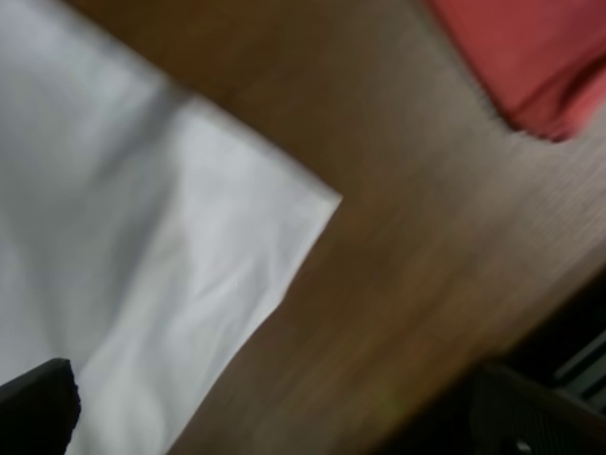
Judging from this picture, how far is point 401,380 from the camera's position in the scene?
0.813 feet

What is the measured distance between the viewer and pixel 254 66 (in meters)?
0.169

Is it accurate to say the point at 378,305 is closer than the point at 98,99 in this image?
No

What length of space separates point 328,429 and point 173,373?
100 mm

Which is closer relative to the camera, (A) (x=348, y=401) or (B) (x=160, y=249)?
(B) (x=160, y=249)

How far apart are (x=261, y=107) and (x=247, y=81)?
0.039 ft

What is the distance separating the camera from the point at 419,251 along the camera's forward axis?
21.4 cm

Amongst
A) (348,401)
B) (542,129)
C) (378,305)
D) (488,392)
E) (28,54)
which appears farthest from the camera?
(348,401)

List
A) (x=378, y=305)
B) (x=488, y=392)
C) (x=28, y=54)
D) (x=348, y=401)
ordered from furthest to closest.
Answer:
1. (x=348, y=401)
2. (x=378, y=305)
3. (x=28, y=54)
4. (x=488, y=392)

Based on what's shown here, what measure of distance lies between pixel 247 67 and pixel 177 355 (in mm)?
147

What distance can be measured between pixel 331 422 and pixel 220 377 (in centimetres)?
7.4

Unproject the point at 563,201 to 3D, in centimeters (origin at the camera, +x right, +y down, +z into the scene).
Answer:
(12.5, -1.3, 21.4)

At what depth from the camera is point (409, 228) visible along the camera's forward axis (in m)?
0.209

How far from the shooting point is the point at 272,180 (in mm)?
189

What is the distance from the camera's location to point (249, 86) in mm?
172

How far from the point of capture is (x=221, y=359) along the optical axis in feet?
0.737

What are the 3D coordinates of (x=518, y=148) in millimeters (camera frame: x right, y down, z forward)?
(97, -36, 200)

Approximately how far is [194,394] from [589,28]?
0.817ft

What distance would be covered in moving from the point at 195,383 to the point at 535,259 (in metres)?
0.190

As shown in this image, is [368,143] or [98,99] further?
[368,143]

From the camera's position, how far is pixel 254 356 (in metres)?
0.227

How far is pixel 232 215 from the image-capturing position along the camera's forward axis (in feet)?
0.632

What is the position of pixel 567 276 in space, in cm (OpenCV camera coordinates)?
(13.8, 2.6, 23.3)
